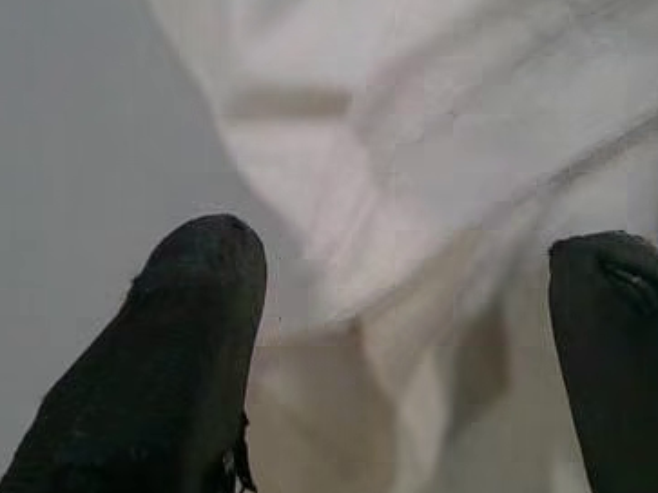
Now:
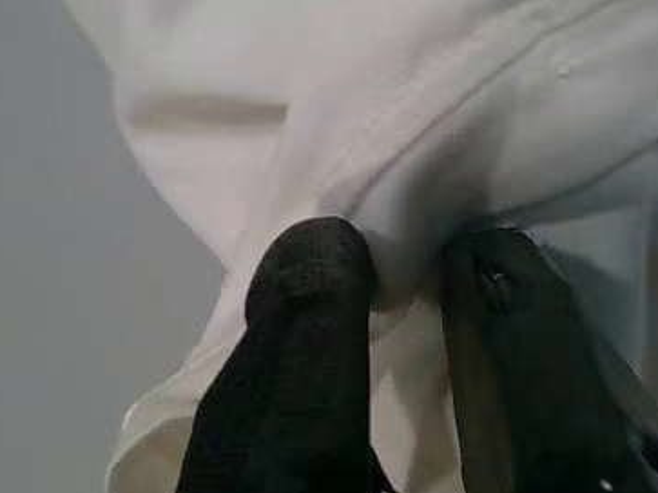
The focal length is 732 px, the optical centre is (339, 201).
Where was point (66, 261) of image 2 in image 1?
[135, 253]
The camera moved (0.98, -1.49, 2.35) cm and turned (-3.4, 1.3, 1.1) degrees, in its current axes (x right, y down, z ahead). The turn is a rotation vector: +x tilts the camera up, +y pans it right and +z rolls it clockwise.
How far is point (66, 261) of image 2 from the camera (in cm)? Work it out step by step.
Same point in image 1: (135, 253)
Lens distortion: small
Corrected for the turn = (135, 253) rotated by (3.4, -1.3, -1.1) degrees = (118, 214)
Parallax in x = 118 - 66 = 52 px
Pixels from centre = 118 - 339 = -221 px
Depth = (focal length × move right - pixels from centre × move ahead) / parallax = (732 × 0.98 - (-221) × 2.35) / 52 = (717.36 - (-519.35)) / 52 = 1236.71 / 52 = 23.8 cm
